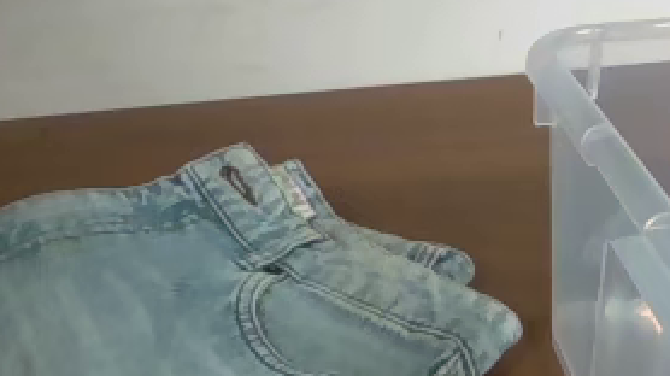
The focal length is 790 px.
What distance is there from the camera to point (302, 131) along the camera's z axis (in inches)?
22.31

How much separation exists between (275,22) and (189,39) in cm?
6.8

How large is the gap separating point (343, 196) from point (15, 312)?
0.721 feet

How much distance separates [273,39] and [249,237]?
250 millimetres

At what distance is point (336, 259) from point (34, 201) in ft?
0.49

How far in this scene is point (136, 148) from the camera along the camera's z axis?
562 millimetres

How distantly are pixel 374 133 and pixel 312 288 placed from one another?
0.695 feet

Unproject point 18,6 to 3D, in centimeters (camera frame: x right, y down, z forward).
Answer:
(-24.0, -13.7, 58.1)

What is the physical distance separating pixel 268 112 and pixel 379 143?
0.10 meters

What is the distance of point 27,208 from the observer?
14.57 inches

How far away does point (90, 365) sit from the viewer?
0.968 ft

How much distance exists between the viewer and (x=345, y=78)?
0.62 m

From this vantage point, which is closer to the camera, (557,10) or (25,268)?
(25,268)

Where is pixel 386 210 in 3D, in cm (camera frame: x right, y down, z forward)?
(2.9, 1.4, 46.9)

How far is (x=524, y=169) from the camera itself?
19.66 inches

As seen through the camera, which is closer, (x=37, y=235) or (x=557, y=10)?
(x=37, y=235)

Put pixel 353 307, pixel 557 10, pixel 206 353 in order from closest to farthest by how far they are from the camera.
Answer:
pixel 206 353
pixel 353 307
pixel 557 10

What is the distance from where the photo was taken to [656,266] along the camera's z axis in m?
0.20

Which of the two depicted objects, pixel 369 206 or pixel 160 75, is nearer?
pixel 369 206

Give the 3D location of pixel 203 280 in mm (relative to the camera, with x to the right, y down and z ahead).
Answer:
(-62, 43, 361)

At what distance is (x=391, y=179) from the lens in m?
0.50

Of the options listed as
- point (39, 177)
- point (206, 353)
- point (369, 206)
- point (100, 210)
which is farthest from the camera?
point (39, 177)

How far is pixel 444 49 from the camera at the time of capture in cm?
61.5
